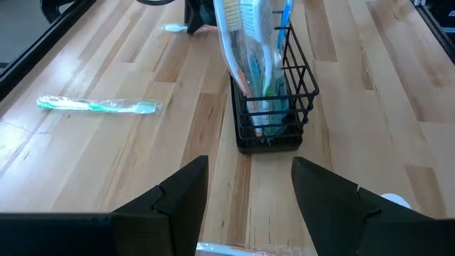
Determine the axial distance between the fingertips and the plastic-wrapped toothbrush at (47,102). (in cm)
About 24.6 centimetres.
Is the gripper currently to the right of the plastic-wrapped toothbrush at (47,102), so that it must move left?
yes
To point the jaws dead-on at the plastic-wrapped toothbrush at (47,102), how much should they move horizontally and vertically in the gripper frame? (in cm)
Left: 29.0 centimetres and down: 2.5 centimetres.
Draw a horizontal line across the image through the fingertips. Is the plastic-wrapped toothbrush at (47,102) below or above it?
Above.
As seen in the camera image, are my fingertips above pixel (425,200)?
Yes.
